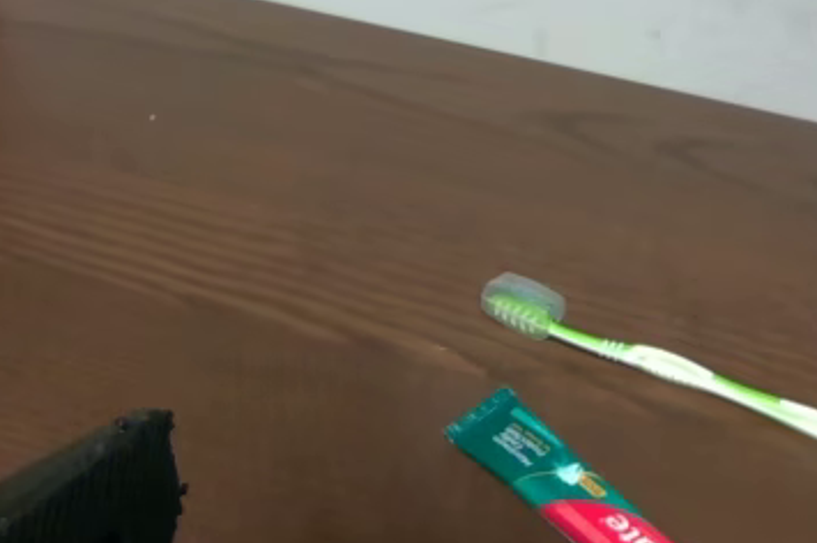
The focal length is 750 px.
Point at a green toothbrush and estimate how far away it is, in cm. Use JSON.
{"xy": [521, 302], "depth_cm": 35.5}
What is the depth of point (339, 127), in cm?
48.5
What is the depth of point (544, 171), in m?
0.479
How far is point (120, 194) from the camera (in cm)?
39.0
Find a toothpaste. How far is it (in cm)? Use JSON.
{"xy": [500, 433], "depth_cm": 29.1}
